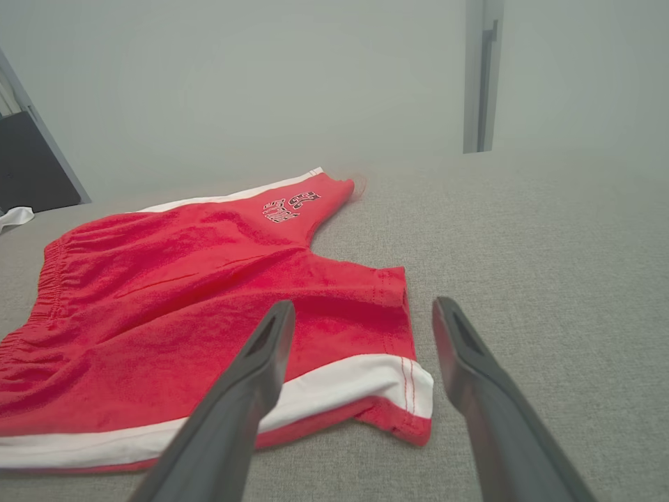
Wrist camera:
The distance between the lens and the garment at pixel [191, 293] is 263 mm.
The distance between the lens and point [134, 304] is 251 mm.
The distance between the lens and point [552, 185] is 352 mm.
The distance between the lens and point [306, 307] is 222 mm.
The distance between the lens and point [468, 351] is 81 mm.
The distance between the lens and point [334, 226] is 340 mm.
